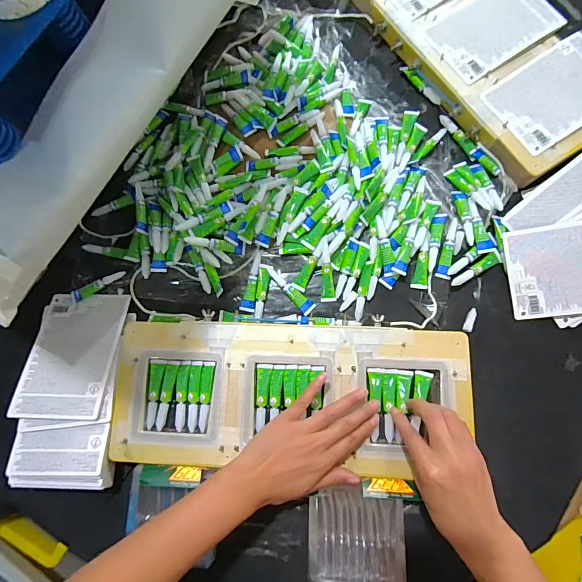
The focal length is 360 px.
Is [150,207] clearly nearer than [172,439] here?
No

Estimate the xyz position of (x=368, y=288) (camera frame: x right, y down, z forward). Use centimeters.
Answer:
(10.4, -0.3, 48.2)

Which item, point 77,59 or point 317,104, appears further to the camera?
point 317,104

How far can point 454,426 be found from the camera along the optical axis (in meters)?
0.355

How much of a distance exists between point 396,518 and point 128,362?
0.363 meters

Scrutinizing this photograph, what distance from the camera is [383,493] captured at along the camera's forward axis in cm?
39.6

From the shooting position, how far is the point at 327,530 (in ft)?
1.340

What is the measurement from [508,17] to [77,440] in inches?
31.69

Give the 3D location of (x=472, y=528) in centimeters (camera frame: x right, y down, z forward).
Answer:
(16.3, 21.3, 32.4)

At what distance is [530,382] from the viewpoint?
0.457 m

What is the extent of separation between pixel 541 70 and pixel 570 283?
29.4 cm

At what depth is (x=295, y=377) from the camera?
439 mm

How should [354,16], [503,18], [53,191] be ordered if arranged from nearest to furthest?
[53,191] < [503,18] < [354,16]

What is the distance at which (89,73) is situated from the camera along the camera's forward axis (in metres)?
0.383

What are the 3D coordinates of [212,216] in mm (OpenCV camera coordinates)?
(-107, -102, 495)

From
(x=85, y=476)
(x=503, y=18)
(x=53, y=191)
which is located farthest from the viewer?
(x=503, y=18)

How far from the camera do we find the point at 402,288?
19.12 inches

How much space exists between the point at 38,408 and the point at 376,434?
16.13 inches

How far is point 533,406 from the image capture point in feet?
1.479

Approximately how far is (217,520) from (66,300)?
0.363m

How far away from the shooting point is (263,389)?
1.437 ft

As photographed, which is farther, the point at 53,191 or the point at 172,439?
the point at 172,439

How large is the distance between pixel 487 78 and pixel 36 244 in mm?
607
